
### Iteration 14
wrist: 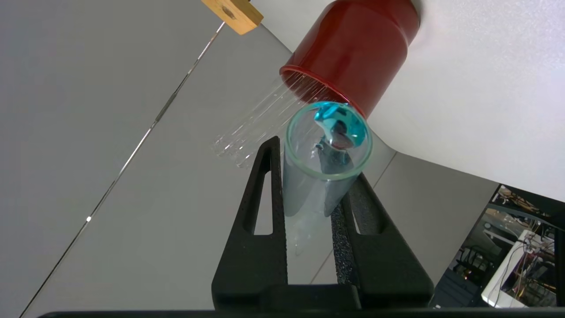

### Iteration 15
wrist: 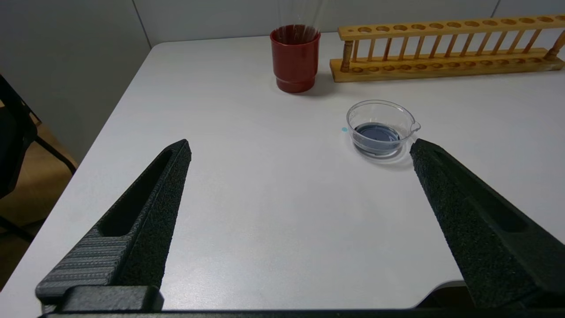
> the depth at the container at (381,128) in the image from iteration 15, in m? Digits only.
0.420
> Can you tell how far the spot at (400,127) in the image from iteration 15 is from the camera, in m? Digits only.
0.417
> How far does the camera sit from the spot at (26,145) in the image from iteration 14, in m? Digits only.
0.334
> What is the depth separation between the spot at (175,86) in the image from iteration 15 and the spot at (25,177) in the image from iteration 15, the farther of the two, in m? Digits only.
1.052
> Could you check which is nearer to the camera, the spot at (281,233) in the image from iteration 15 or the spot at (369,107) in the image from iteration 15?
spot at (281,233) in the image from iteration 15
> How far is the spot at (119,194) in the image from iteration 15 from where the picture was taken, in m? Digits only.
0.364
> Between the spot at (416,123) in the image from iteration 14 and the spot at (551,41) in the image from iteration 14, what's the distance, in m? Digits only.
0.236
